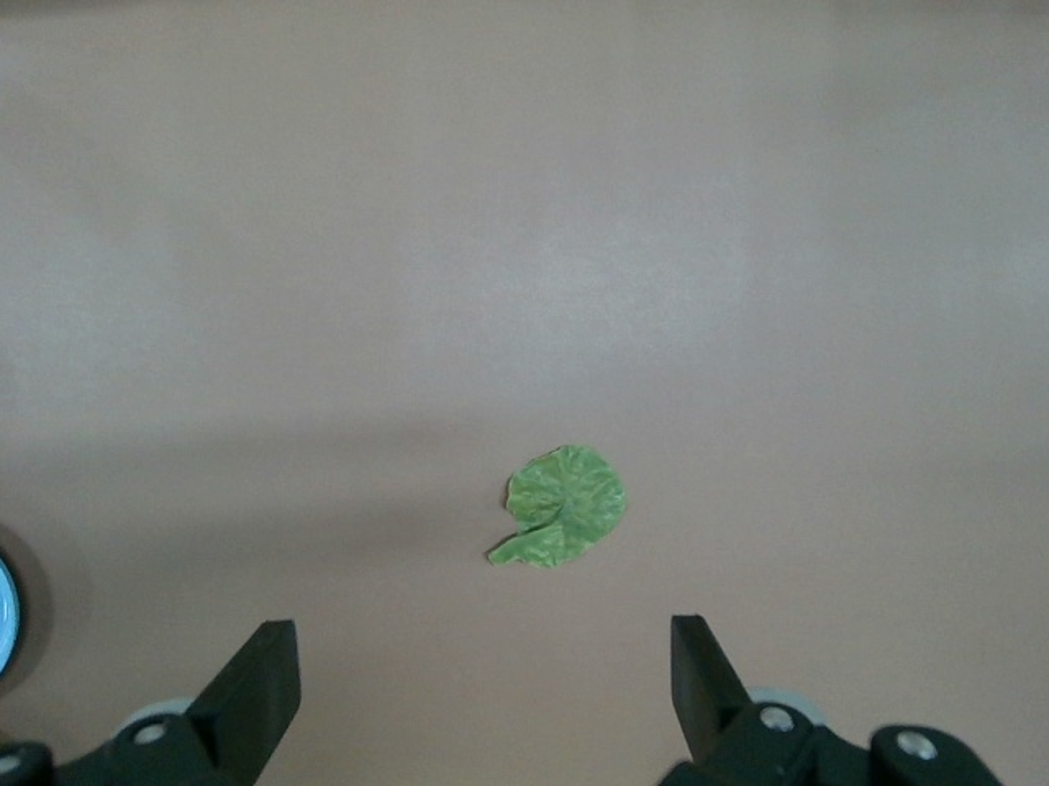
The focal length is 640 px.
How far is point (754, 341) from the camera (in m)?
0.618
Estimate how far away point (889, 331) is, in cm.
62.5
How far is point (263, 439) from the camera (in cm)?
60.1
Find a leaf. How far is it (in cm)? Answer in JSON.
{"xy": [566, 500], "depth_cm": 61.9}
